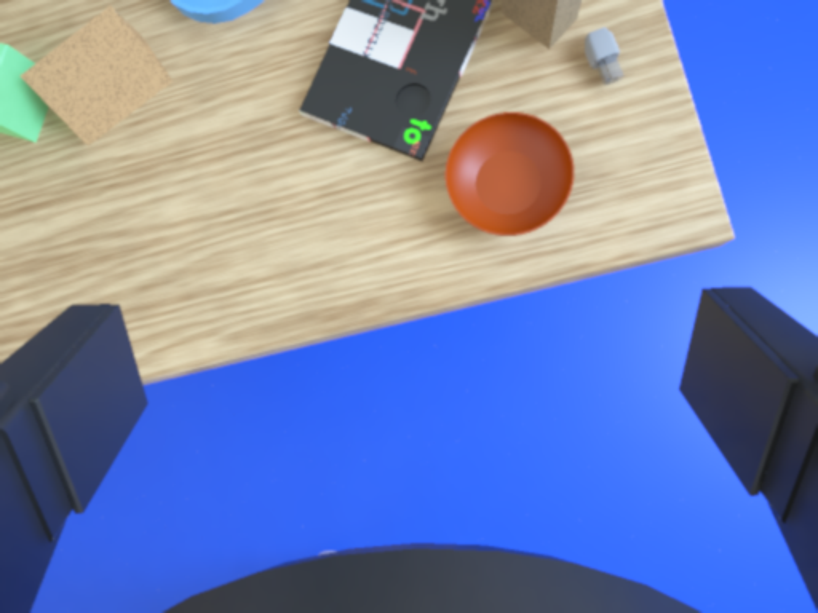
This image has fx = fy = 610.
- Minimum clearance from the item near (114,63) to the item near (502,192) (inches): 8.5 inches
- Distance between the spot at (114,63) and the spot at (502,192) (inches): 11.4 inches
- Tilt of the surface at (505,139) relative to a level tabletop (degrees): 33°
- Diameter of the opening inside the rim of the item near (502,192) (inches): 3.1 inches
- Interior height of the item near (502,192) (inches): 0.8 inches
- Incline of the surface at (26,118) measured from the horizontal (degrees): 90°
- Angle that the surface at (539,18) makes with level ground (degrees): 90°
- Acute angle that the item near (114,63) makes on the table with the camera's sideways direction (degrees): 36°
